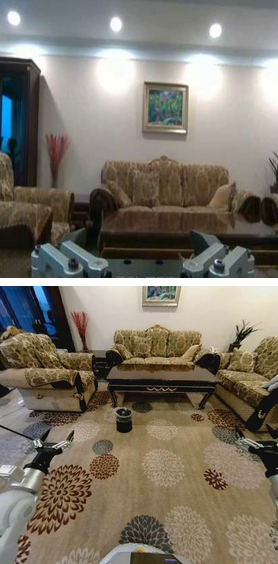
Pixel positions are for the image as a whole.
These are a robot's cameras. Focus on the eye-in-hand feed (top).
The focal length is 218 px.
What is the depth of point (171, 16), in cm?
313.2
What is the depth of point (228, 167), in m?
3.81
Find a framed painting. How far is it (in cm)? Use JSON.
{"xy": [165, 106], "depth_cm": 378.7}
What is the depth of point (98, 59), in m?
3.77
